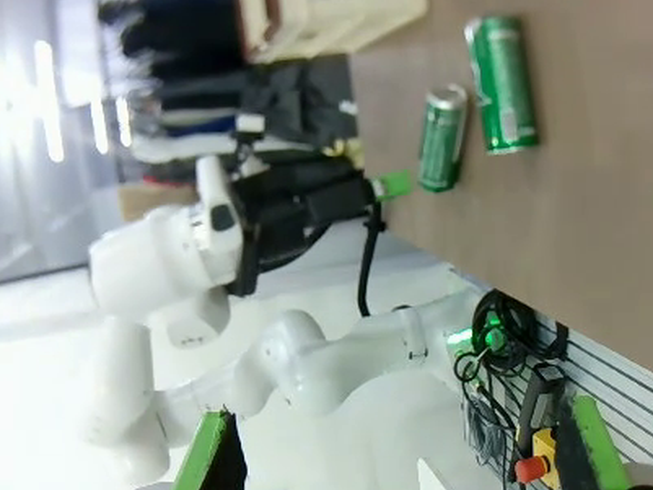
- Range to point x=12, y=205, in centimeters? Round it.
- Roughly 268 cm.
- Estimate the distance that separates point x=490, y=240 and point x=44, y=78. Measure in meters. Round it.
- Roughly 2.67 m.
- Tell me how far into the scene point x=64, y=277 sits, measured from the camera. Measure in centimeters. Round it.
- Roughly 190 cm.
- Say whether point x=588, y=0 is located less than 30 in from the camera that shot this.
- Yes.
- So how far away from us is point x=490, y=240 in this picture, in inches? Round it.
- Roughly 27 in.
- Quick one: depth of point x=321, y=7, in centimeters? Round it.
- Roughly 67 cm.
